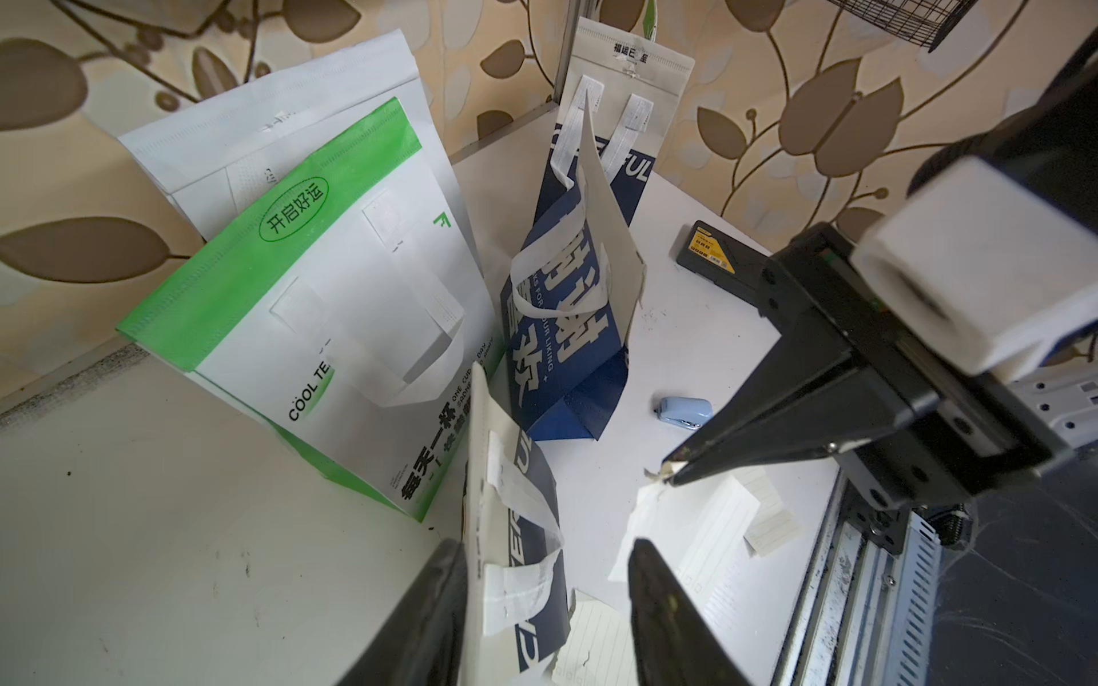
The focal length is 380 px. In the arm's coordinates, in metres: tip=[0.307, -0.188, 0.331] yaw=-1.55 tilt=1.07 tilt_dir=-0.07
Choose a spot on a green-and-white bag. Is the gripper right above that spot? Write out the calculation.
Green-and-white bag: at (326, 315)
Where the gripper would land: (491, 603)
Offset right in the image ≈ -0.123 m
Offset up in the image ≈ 0.137 m
Image right, in the arm's axes = (cos(yaw), sin(yaw)) = (cos(-1.55), sin(-1.55)) = (0.021, -1.000)
Image up, in the arm's axes = (-sin(yaw), cos(yaw)) = (1.000, 0.021)
Move = offset right × image right + offset up × image up = -0.123 × (0.021, -1.000) + 0.137 × (1.000, 0.021) = (0.134, 0.126) m
Target = tip + move = (0.307, -0.188) + (0.134, 0.126) = (0.441, -0.062) m
Distance to move = √(0.134² + 0.126²) = 0.184 m
Lined up (within 0.02 m)? 0.184 ≥ 0.02, so no
